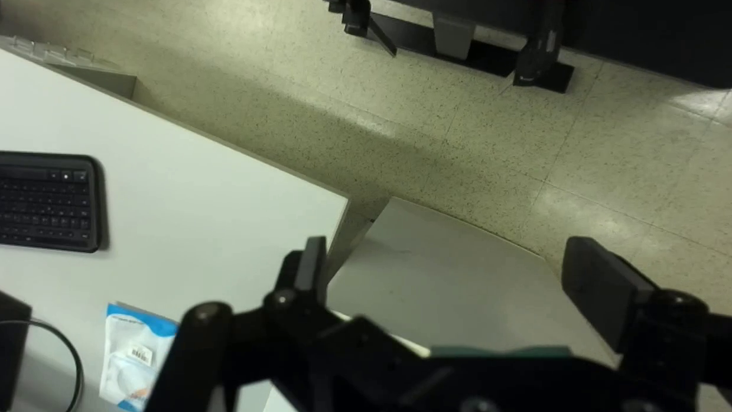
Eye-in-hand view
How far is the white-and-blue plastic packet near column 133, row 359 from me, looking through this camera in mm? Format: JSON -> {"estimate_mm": 730}
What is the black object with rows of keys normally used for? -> Typing text and commands
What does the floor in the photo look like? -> The floor is made of pale, speckled tiles.
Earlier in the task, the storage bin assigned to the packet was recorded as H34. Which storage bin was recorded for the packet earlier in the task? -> The storage bin recorded for the packet was H34.
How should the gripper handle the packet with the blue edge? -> Grasp it gently, without tearing it
